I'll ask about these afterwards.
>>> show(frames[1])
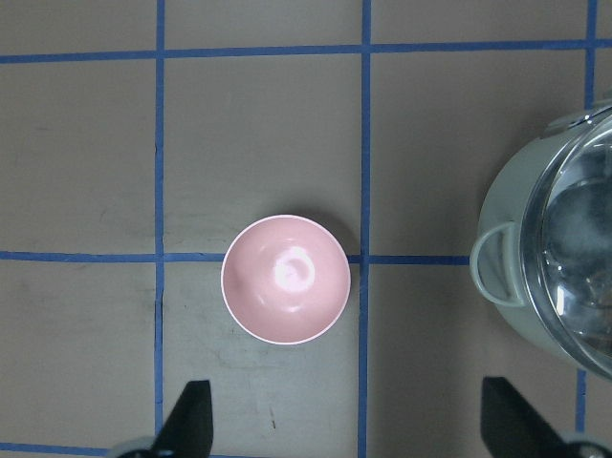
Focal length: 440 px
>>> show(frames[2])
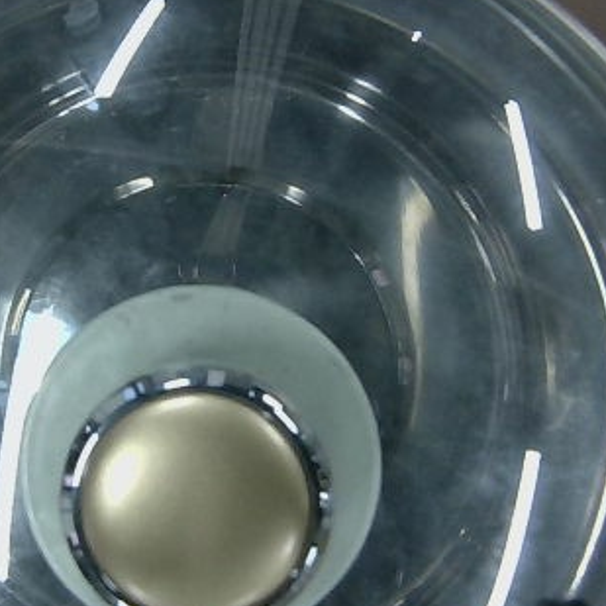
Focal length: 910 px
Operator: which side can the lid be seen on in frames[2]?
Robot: left
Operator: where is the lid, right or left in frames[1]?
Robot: right
